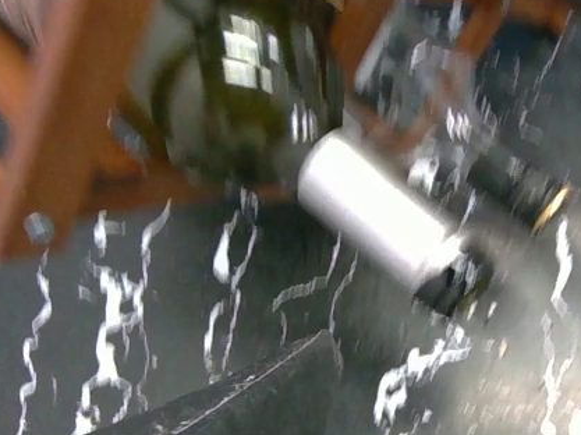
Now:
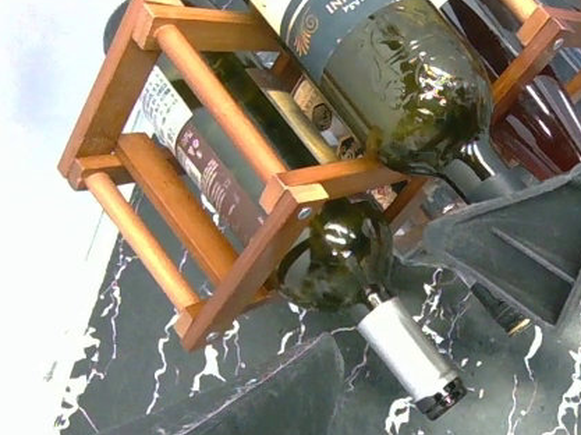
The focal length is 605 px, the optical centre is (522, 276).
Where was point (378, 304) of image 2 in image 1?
[328, 143]
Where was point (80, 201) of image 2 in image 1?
out of view
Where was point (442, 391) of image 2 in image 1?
[458, 260]
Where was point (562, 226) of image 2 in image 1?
out of view
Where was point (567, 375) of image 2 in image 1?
out of view
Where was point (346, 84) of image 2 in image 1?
out of view
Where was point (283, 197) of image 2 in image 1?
out of view
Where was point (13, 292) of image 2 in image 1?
out of view
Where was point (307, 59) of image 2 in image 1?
out of view
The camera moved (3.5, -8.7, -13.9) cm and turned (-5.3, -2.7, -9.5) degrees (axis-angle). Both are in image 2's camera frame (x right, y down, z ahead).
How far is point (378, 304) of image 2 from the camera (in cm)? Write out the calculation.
In image 1: (328, 143)
Lens distortion: small
Without the rotation = (328, 143) rotated by (5.3, 2.7, 9.5) degrees = (384, 57)
Shift in y = 57 - 304 = -247 px
Pixels from centre = 57 - 276 = -219 px
Depth = (focal length · move down - pixels from centre · move ahead) / shift = (605 · (-8.7) - (-219) · (-13.9)) / (-247) = (-5263.5 - 3044.1) / (-247) = -8307.6 / (-247) = 33.6 cm
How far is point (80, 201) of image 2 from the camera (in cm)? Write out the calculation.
In image 1: out of view, so can't triangulate
Estimated depth ≈ 47.7 cm
